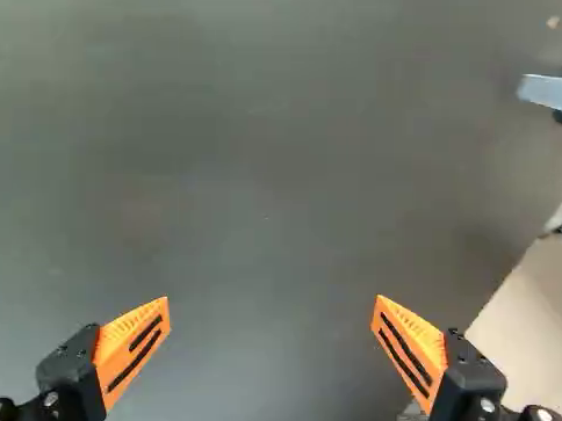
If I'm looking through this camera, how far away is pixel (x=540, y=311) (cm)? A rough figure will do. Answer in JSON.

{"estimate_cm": 82}

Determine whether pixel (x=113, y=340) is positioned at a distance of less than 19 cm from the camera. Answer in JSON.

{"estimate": true}

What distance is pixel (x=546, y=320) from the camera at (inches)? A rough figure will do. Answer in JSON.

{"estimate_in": 31}

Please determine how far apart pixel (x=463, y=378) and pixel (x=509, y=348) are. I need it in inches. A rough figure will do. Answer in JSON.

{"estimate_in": 43}

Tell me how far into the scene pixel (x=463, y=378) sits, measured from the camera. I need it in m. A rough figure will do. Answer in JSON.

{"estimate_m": 0.10}

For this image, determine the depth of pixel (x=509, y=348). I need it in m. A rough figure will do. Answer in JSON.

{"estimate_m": 0.89}

